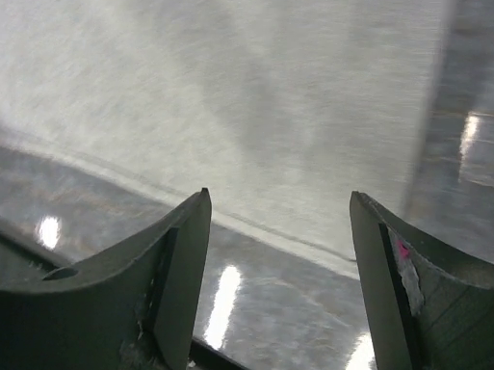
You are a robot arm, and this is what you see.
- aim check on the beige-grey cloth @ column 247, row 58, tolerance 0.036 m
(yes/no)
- yes
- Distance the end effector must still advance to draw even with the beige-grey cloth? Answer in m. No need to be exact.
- 0.09 m
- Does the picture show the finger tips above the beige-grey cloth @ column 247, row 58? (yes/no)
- no
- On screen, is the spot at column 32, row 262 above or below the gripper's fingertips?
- below
